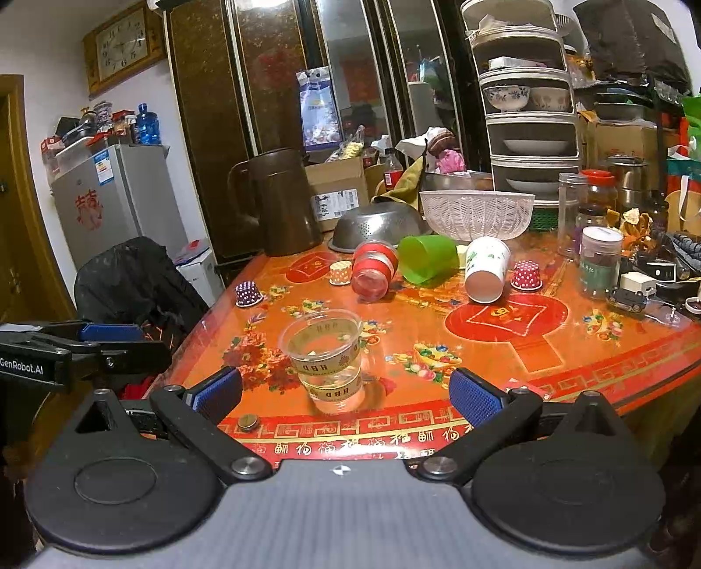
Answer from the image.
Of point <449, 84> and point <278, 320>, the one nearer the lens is point <278, 320>.
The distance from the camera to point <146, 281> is 1093 mm.
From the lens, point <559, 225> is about 489 mm away.
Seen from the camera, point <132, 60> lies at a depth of 1348 mm.
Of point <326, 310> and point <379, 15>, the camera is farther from point <379, 15>.
